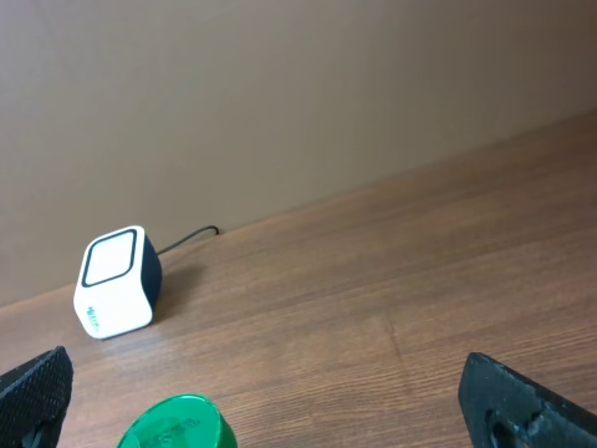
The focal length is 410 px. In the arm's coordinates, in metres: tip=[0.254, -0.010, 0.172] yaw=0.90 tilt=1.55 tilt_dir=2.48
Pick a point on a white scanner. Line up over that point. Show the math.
White scanner: pixel (115, 299)
Spot straight below the gripper: below the picture
Gap right in the picture ≈ -0.237 m
Gap up in the picture ≈ 0.310 m
Picture right, in the arm's axes = (cos(yaw), sin(yaw)) = (cos(0.90), sin(0.90)) = (0.622, 0.783)
Picture up, in the arm's axes = (-sin(yaw), cos(yaw)) = (-0.783, 0.622)
Move = gap right * picture right + gap up * picture up = -0.237 * (0.622, 0.783) + 0.310 * (-0.783, 0.622) = (-0.390, 0.007) m
Target = tip + move = (0.254, -0.010) + (-0.390, 0.007) = (-0.136, -0.003) m
Distance to move = sqrt((-0.390)^2 + 0.007^2) = 0.390 m
Already lined up (within 0.02 m)? 0.390 >= 0.02, so no
